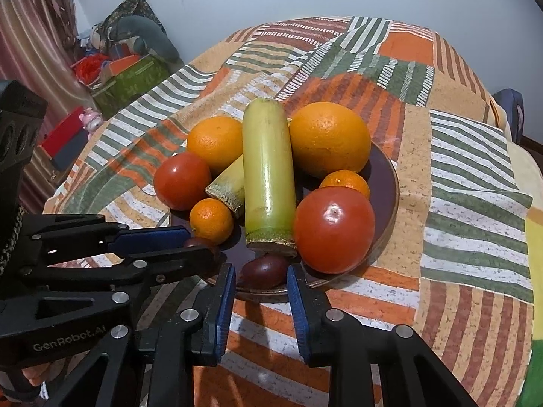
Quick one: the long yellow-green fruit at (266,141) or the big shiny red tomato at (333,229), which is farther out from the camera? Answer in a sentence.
Seen from the camera, of the big shiny red tomato at (333,229) and the long yellow-green fruit at (266,141) the further one is the long yellow-green fruit.
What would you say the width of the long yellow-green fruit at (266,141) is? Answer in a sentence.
The estimated width of the long yellow-green fruit at (266,141) is 1.3 in.
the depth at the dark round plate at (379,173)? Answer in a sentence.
In camera coordinates, the dark round plate at (379,173) has a depth of 6.5 in.
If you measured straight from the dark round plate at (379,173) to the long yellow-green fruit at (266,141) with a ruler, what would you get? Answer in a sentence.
A string stretched from the dark round plate at (379,173) to the long yellow-green fruit at (266,141) would measure 3.7 in.
